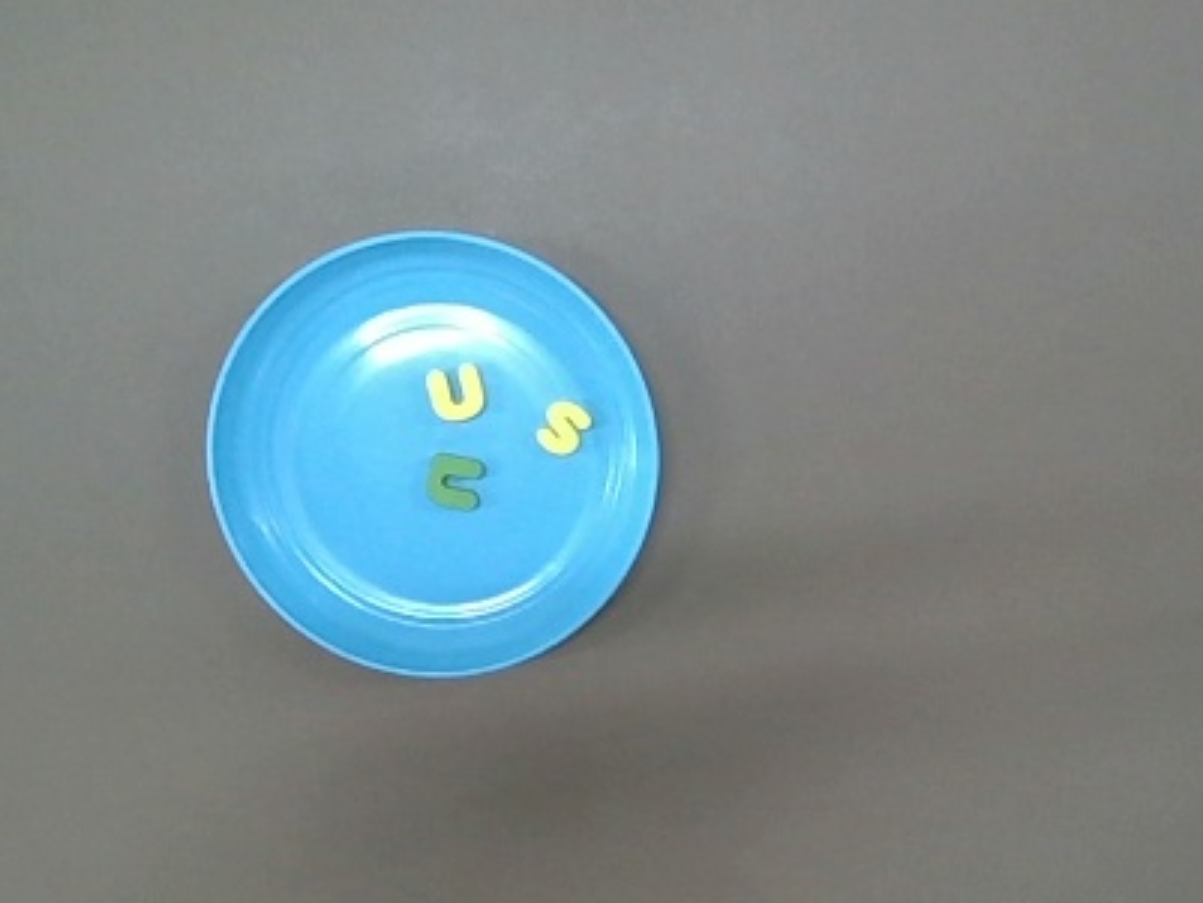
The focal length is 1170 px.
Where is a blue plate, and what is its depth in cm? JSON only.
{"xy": [433, 418], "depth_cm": 52.5}
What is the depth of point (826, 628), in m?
0.557
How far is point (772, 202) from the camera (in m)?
0.524
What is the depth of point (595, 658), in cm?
55.4
